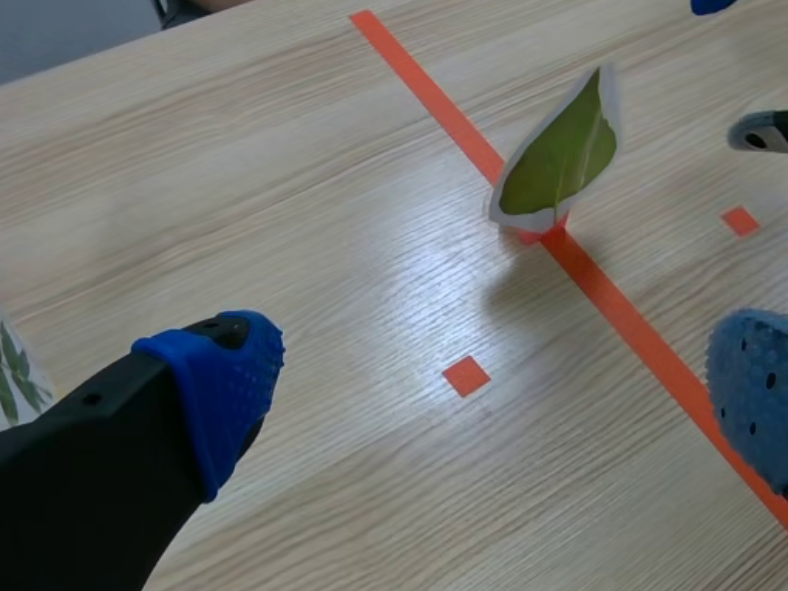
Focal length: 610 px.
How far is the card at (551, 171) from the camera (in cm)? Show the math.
Physical size ≈ 9.0 cm
Edge pixels: (504, 225), (617, 100)
Apparent size = √((617 − 504)² + (225 − 100)²) = 169 px
Depth = focal length × physical size ÷ apparent size = 610 × 9.0 ÷ 169 = 32.5 cm
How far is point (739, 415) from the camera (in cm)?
10.4
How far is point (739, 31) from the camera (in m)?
0.49
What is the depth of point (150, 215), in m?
0.39
